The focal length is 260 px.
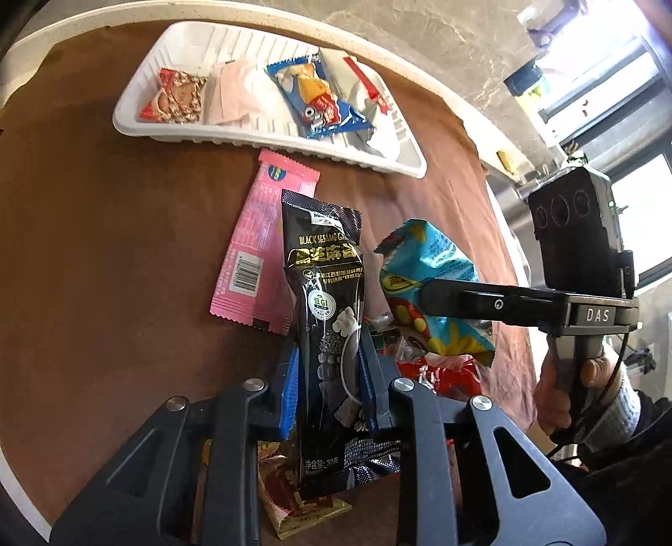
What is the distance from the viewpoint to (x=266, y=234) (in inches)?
6.10

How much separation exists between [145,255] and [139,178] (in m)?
0.054

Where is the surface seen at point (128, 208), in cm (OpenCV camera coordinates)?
(-11.8, -3.7, 11.8)

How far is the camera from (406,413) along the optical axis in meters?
0.067

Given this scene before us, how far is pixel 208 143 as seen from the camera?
158 millimetres

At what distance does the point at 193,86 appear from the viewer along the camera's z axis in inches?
5.91

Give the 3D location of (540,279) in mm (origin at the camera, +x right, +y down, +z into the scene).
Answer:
(868, 41, 809)

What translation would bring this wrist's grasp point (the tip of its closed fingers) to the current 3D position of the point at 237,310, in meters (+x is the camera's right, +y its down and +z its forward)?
(-0.049, -0.013, 0.005)

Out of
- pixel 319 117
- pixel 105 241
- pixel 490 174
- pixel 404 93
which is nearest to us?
pixel 105 241

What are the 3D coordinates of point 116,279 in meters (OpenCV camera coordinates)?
(-0.113, 0.005, 0.105)

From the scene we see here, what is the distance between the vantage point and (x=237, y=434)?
5.5 centimetres

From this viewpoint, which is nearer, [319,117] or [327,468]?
[327,468]

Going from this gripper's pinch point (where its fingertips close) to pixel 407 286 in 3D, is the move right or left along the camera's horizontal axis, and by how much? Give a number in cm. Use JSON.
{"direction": "right", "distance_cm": 3.9}

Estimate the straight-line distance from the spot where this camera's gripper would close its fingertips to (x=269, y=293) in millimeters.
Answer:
43

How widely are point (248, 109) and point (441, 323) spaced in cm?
20.2

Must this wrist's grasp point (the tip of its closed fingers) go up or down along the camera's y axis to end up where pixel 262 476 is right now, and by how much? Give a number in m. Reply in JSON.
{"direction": "down", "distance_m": 0.064}

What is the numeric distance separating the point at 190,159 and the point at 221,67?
0.417 feet

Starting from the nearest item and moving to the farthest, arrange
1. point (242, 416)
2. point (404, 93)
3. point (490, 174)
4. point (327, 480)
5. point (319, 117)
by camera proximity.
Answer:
point (242, 416)
point (327, 480)
point (319, 117)
point (404, 93)
point (490, 174)

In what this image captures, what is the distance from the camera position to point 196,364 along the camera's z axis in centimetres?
11.6

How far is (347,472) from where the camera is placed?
8.5cm

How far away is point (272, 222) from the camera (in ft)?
0.519

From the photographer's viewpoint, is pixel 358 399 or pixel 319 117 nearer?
pixel 358 399

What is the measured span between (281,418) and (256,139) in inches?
6.20

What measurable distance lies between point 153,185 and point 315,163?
126mm

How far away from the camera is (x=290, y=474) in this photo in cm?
9.6

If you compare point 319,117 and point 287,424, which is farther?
point 319,117
